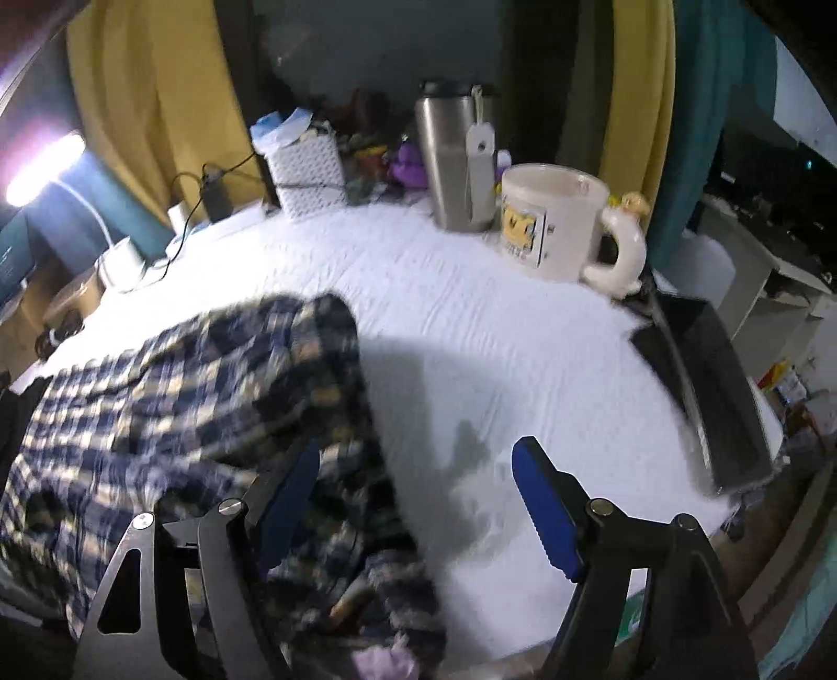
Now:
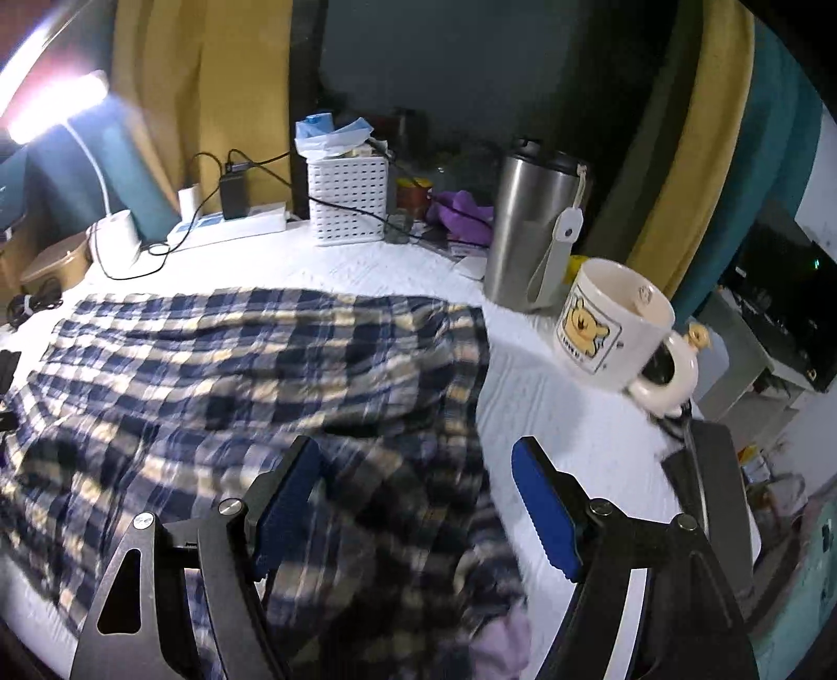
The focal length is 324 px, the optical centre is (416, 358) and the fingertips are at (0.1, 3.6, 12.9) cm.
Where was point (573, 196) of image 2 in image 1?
[475, 114]
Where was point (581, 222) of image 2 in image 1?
[492, 135]
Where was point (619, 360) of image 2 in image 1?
[558, 245]
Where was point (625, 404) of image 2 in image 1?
[585, 293]
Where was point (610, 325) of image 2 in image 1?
[535, 213]
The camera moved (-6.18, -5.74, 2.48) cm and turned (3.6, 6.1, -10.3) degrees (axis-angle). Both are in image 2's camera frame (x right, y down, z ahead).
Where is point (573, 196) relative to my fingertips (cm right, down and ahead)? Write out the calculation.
Same point in image 1: (475, 114)
Lens distortion: noticeable, but triangulation still works here
With the camera's turn undone = (475, 114) rotated by (-3.6, -6.1, 10.3) degrees = (476, 159)
Parallax in x = 476 - 573 = -97 px
Pixels from centre = 476 - 416 = 60 px
Depth = (focal length * move right - pixels from centre * move ahead) / parallax = (324 * (-6.18) - 60 * 2.48) / (-97) = (-2002.32 - 148.8) / (-97) = -2151.12 / (-97) = 22.2 cm
Right of the camera ~ 13.1 cm
Down from the camera ~ -13.5 cm
From the fingertips = (right, down, depth) - fingertips = (13.1, -13.5, 22.2) - (0.1, 3.6, 12.9) = (13.0, -17.1, 9.3) cm
If I closed now, would that point be between the fingertips? no
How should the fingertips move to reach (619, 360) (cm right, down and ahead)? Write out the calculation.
Same point in image 1: (558, 245)
Lens distortion: too large to triangulate
Depth by eye ~ 22.4 cm
Right of the camera ~ 16.4 cm
Down from the camera ~ 0.2 cm
From the fingertips = (right, down, depth) - fingertips = (16.4, 0.2, 22.4) - (0.1, 3.6, 12.9) = (16.3, -3.4, 9.5) cm
If I closed now, would that point be between the fingertips? no
